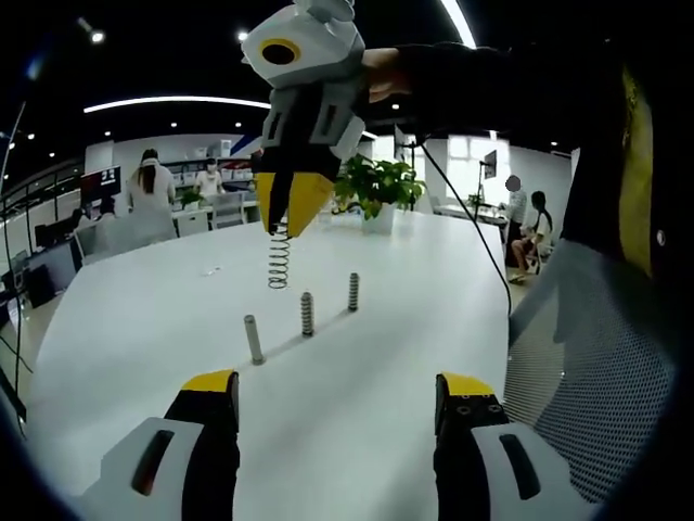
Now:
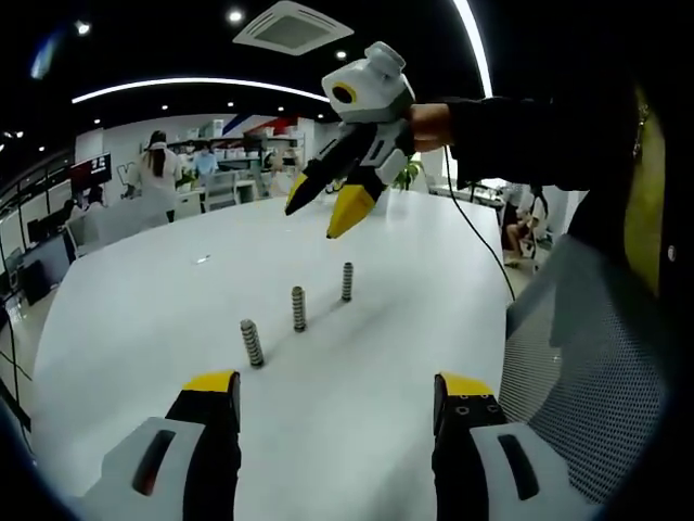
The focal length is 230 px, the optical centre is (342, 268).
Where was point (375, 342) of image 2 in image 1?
[380, 347]
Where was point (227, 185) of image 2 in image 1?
[234, 205]
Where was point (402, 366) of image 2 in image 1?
[407, 369]
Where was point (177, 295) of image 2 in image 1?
[186, 303]
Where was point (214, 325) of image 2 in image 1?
[222, 330]
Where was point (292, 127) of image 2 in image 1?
hidden
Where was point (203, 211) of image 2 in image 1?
[210, 228]
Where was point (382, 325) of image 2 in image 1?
[387, 332]
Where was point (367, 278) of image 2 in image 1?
[373, 289]
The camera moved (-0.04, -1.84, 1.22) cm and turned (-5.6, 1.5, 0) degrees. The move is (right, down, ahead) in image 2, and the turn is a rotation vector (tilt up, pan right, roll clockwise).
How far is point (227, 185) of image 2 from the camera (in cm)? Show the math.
In image 1: (234, 205)
Lens distortion: too large to triangulate
Estimated depth ≈ 265.0 cm
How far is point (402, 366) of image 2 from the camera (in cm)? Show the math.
In image 1: (407, 369)
Lens distortion: too large to triangulate
Estimated depth ≈ 22.4 cm
